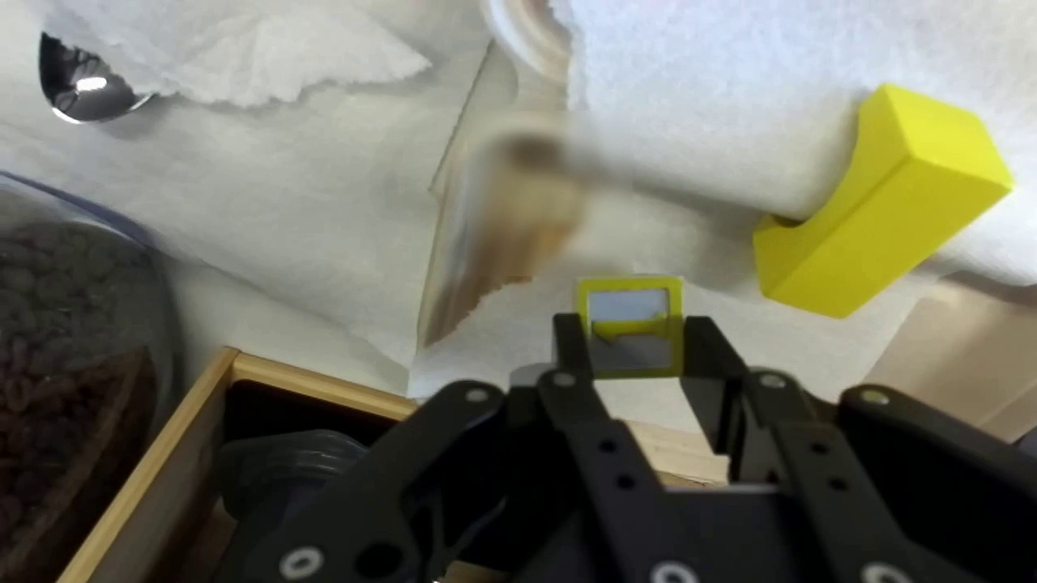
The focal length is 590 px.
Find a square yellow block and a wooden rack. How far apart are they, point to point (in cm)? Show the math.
Square yellow block: at (630, 329), depth ≈ 17.1 cm
Wooden rack: at (320, 388), depth ≈ 27.6 cm
Offset in the image plane ≈ 12.9 cm
Depth offset = 27.6 - 17.1 = 10.5 cm
Distance = √(offset in the image plane² + depth offset²) = √(12.9² + 10.5²) = 16.6 cm
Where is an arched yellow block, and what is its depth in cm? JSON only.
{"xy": [880, 214], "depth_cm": 15.0}
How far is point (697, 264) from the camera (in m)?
0.212
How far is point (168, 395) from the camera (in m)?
0.262
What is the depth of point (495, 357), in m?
0.233
